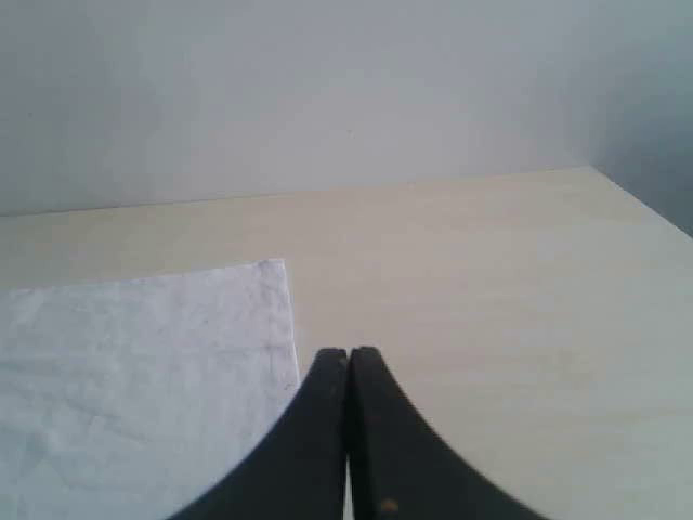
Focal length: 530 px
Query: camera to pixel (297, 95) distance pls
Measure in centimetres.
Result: 62.0
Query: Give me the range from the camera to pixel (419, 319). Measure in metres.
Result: 0.464
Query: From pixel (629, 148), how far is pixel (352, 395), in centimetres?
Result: 72.9
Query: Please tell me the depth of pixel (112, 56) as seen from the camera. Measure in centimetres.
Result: 57.9
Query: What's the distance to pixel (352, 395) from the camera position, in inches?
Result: 3.8
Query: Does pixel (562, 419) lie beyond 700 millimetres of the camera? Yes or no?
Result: no
